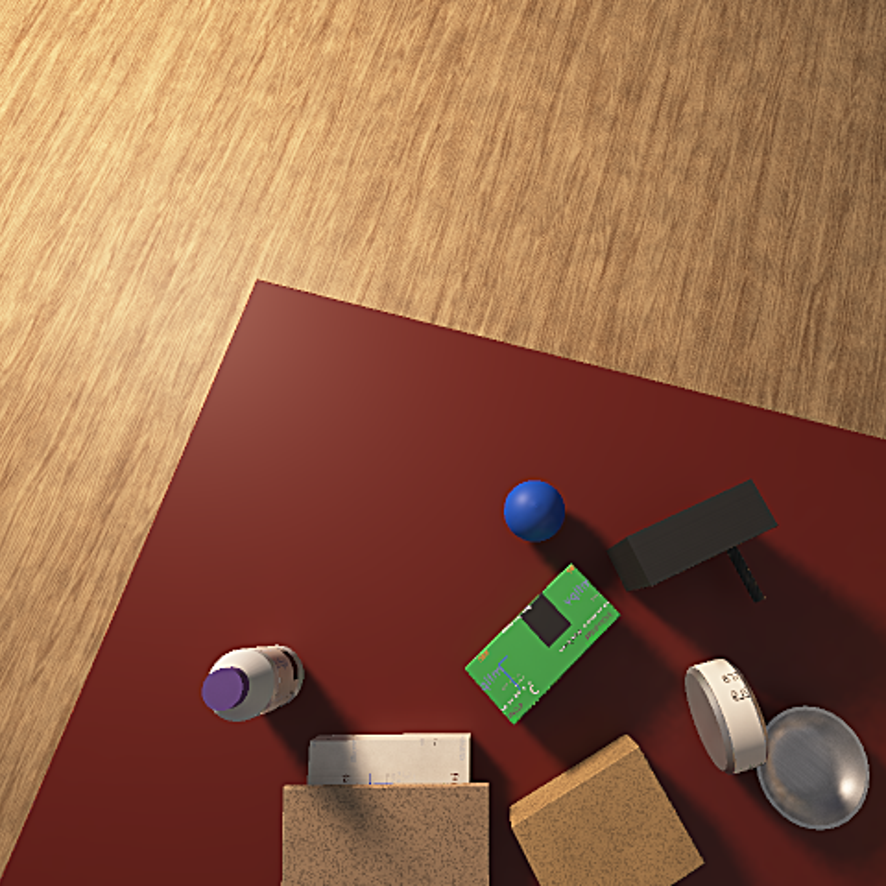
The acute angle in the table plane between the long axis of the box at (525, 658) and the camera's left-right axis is 42°.
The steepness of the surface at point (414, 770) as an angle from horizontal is 0°.
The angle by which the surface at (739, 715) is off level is 8°.
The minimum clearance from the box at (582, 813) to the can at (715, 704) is 5 cm.
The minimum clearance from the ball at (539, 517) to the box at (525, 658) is 3 cm.
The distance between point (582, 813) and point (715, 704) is 13 cm.
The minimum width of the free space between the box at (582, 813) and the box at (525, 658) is 6 cm.
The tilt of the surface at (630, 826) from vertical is 90°.
